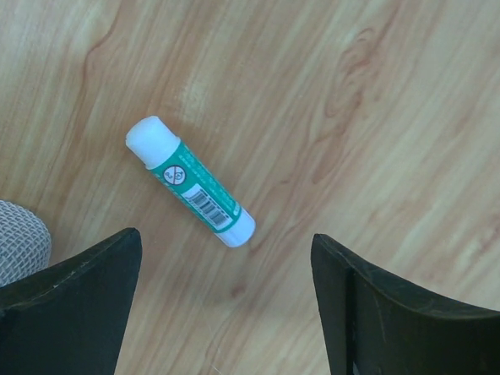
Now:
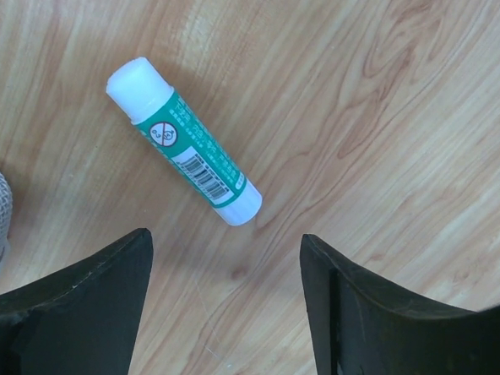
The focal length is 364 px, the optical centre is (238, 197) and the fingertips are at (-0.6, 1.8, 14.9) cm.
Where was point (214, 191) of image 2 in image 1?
[216, 218]
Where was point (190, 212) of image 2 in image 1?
[193, 240]
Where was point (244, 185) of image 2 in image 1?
[240, 211]
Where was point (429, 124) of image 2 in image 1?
[382, 149]
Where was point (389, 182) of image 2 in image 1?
[357, 200]
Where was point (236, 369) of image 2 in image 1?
out of view
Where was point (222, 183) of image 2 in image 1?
[222, 211]
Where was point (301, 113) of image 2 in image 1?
[280, 149]
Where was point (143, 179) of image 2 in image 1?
[153, 215]
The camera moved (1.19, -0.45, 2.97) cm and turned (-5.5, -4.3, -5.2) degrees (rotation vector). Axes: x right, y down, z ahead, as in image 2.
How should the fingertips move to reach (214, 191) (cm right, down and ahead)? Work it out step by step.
Match in image 1: (216, 218)
Lens distortion: small
Corrected for the turn = (216, 218) rotated by (5.5, 4.3, 5.2) degrees = (243, 182)
Disparity in x = 243 - 214 = 29 px
Pixels from centre = 243 - 238 = 5 px
Depth = (focal length × move right - pixels from centre × move ahead) / disparity = (364 × 1.19 - 5 × 2.97) / 29 = (433.16 - 14.85) / 29 = 418.31 / 29 = 14.4 cm
Right of the camera = (x - centre x) × depth / focal length = (214 - 238) × 14.4 / 364 = -0.9 cm
Down from the camera = (y - centre y) × depth / focal length = (191 - 197) × 14.4 / 364 = -0.2 cm
Offset = (right, down, depth) - fingertips = (-0.9, -0.2, 14.4) - (-0.6, 1.8, 14.9) = (-0.3, -2.0, -0.5) cm
If I closed now, would that point be between the fingertips? maybe
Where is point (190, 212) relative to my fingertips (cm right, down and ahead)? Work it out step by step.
Match in image 1: (193, 240)
Lens distortion: small
Corrected for the turn = (193, 240) rotated by (5.5, 4.3, 5.2) degrees = (219, 202)
Disparity in x = 219 - 190 = 29 px
Pixels from centre = 219 - 238 = -19 px
Depth = (focal length × move right - pixels from centre × move ahead) / disparity = (364 × 1.19 - (-19) × 2.97) / 29 = (433.16 - (-56.43)) / 29 = 489.59 / 29 = 16.9 cm
Right of the camera = (x - centre x) × depth / focal length = (190 - 238) × 16.9 / 364 = -2.2 cm
Down from the camera = (y - centre y) × depth / focal length = (212 - 197) × 16.9 / 364 = 0.7 cm
Offset = (right, down, depth) - fingertips = (-2.2, 0.7, 16.9) - (-0.6, 1.8, 14.9) = (-1.6, -1.1, 2.0) cm
If I closed now, would that point be between the fingertips? no
